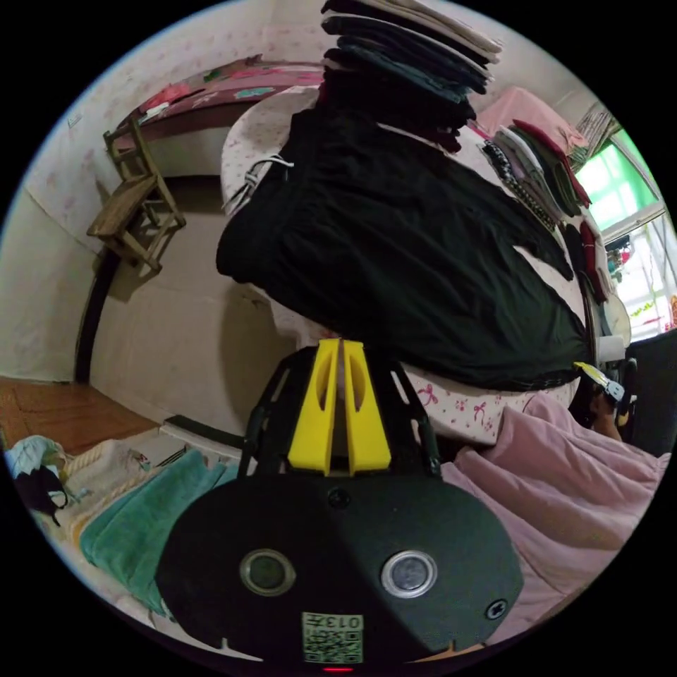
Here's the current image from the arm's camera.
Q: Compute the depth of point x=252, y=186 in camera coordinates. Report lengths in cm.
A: It's 20.6 cm away.
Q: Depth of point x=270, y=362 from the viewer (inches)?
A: That's 39.9 in.
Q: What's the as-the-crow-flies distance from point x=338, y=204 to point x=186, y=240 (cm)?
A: Roughly 137.5 cm.
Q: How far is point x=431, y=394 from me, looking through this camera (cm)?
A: Looks like 22.0 cm.
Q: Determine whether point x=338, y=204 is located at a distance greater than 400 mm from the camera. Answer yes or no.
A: no
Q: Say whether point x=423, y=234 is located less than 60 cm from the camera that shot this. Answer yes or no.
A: yes
